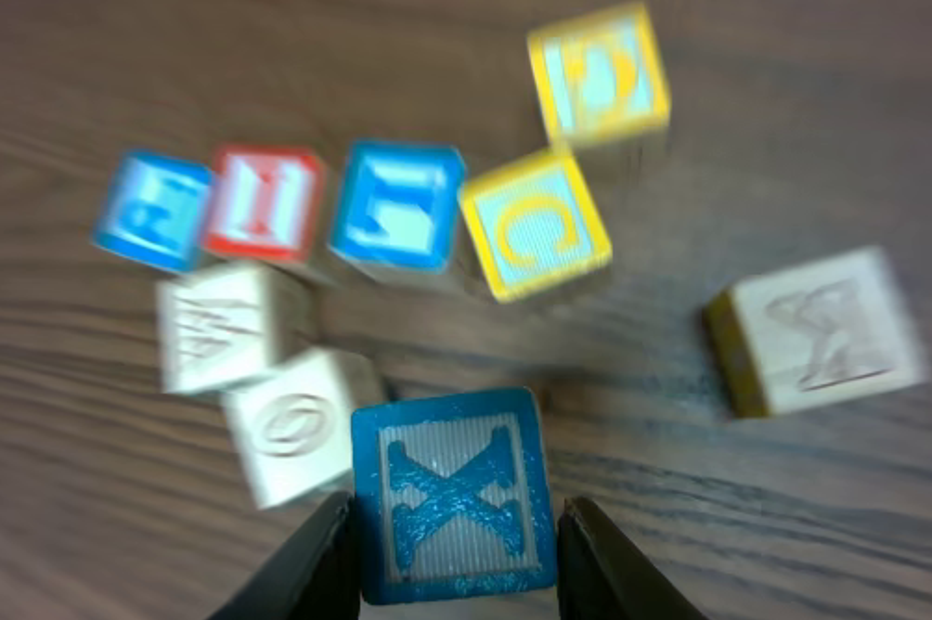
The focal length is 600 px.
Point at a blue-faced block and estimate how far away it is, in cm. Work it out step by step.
Pixel: (450, 468)
Edges: (441, 397), (462, 597)
Span in pixels = sqrt((462 - 441)**2 + (597 - 397)**2) = 201 px
Actual span ~ 3.0 cm
Depth = focal length * actual span / span in pixels = 600 * 3.0 / 201 = 9.0 cm
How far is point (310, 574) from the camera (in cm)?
6.7
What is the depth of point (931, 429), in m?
0.143
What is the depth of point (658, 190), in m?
0.168
